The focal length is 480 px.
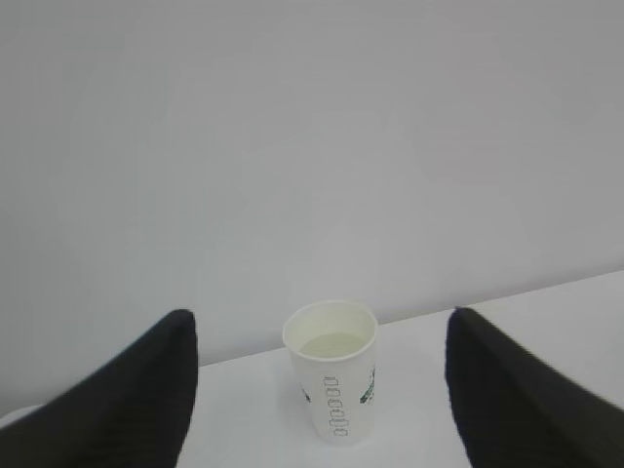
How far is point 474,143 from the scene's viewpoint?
541mm

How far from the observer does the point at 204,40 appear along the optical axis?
1.450 ft

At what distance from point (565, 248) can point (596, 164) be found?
0.389ft

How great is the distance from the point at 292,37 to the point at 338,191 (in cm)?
17.2

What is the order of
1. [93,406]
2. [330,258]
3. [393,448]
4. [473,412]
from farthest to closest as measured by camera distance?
[330,258]
[393,448]
[473,412]
[93,406]

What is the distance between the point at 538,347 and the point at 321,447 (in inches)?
10.54

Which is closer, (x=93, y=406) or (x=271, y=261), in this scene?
(x=93, y=406)

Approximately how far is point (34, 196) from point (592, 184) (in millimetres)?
633

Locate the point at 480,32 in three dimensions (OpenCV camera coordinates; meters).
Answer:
(0.167, -0.185, 0.482)

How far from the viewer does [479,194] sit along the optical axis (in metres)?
0.58

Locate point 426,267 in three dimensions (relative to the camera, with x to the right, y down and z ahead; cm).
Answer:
(14.7, 6.3, 61.4)

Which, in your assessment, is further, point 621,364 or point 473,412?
point 621,364

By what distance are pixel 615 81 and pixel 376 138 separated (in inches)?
10.77

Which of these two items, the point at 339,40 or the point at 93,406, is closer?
the point at 93,406

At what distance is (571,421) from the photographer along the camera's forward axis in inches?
2.80

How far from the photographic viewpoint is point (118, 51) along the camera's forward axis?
17.11 inches

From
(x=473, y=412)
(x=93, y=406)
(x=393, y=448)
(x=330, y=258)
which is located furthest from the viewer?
(x=330, y=258)

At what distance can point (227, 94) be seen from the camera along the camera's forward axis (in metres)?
0.47

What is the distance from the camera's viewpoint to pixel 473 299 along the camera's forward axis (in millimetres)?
653

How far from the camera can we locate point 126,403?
0.258 feet

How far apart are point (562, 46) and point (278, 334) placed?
0.46 m

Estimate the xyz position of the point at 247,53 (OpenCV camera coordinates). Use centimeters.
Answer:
(-6.1, -15.5, 45.3)

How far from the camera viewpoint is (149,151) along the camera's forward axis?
481 millimetres
